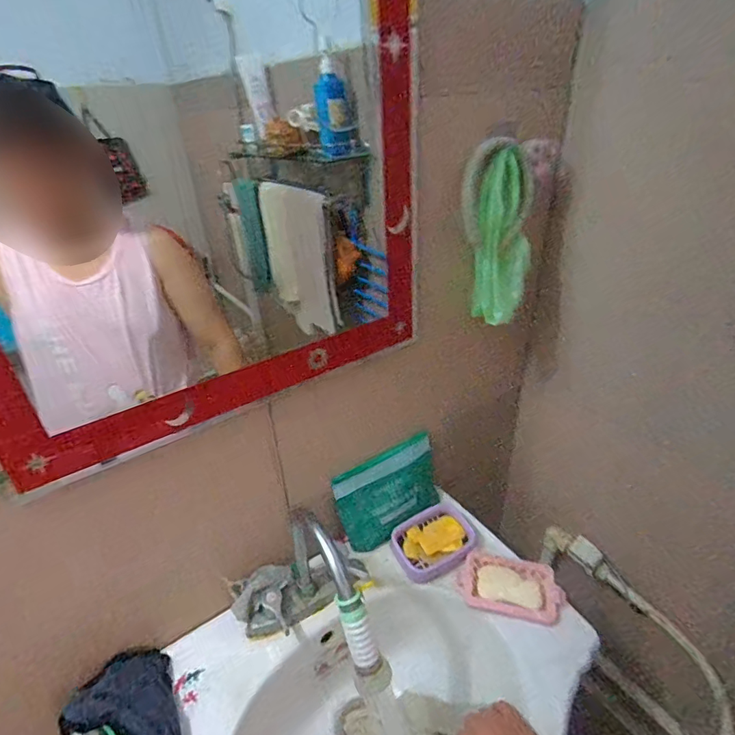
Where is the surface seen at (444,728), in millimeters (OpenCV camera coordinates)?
(101, 474, 595)

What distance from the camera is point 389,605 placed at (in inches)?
27.97

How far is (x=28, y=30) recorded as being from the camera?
1593 mm

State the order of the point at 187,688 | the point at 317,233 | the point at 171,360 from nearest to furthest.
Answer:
the point at 187,688
the point at 171,360
the point at 317,233

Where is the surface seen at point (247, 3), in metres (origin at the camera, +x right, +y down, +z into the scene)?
(-0.343, -1.038, 1.293)

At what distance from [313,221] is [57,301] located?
1.841 ft

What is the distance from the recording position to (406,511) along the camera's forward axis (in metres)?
0.76

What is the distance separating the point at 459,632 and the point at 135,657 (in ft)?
1.44

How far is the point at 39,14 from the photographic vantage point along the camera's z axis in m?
1.57

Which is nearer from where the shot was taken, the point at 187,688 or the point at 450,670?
the point at 187,688

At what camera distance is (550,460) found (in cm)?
91.0

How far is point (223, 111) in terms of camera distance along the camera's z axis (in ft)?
6.25

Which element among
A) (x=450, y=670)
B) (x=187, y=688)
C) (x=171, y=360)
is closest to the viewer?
(x=187, y=688)

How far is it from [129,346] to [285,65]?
0.83 m

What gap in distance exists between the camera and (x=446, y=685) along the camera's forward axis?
66.1cm

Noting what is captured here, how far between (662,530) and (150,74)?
2231mm

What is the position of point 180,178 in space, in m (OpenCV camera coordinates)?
(-0.846, -0.855, 2.048)

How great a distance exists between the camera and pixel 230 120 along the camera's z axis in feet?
6.28

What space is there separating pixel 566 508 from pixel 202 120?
6.556 ft

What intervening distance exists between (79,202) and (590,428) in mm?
989

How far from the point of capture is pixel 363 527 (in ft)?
2.38

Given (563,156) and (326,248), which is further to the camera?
(326,248)

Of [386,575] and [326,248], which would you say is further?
[326,248]
